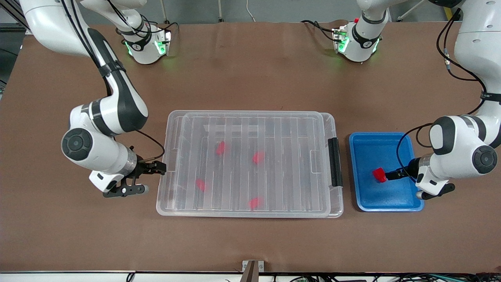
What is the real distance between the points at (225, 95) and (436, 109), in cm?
98.1
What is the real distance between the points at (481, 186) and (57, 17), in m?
1.525
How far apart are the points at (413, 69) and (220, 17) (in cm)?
182.2
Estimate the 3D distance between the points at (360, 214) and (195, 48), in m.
1.096
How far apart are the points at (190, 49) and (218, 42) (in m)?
0.152
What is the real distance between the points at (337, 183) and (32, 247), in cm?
117.7
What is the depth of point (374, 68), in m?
1.271
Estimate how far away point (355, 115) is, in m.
1.185
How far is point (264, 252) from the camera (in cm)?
97.8
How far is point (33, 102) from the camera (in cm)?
122.6
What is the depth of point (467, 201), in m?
1.033
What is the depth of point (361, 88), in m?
1.236
